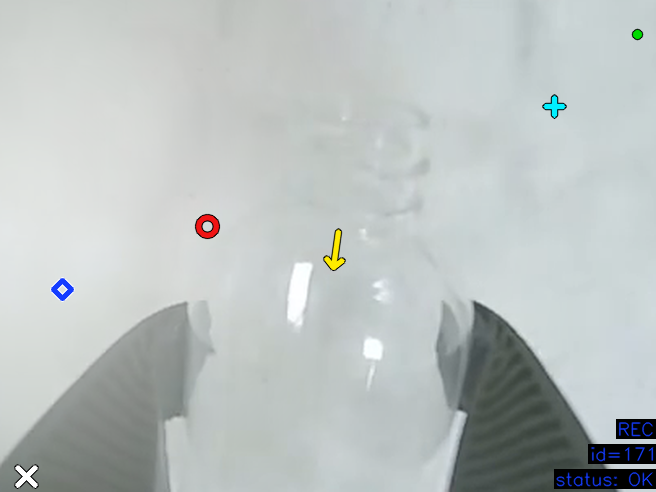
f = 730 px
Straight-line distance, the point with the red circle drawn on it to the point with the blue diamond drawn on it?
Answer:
Just about 3.4 cm.
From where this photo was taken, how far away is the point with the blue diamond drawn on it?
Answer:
The point with the blue diamond drawn on it sits about 15.0 cm away.
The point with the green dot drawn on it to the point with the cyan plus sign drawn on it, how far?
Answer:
~1.7 cm
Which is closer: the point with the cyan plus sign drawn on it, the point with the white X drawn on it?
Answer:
The point with the white X drawn on it, it seems.
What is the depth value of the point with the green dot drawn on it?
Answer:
Its depth is about 12.6 cm.
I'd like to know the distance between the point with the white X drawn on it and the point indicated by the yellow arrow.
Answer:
My estimate is 6.6 cm.
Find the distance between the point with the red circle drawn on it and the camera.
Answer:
The depth is 14.2 cm.
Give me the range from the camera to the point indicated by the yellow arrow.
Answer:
That's 13.8 cm.
